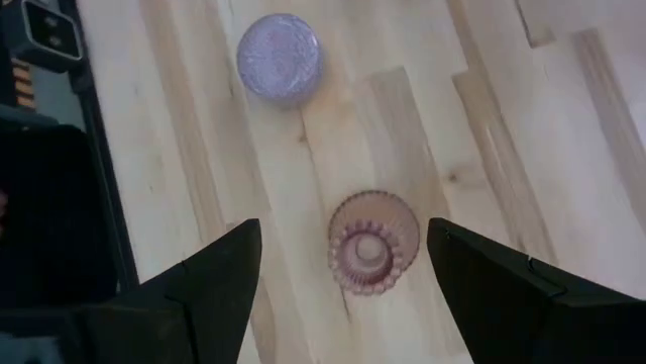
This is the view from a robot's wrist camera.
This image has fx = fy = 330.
Aiming the tool tip at the nearby lavender candle at 280,58 without moving forward requires 0.039 m to the left and 0.055 m up.
Seen from the camera, the nearby lavender candle at 280,58 lies at a depth of 0.228 m.
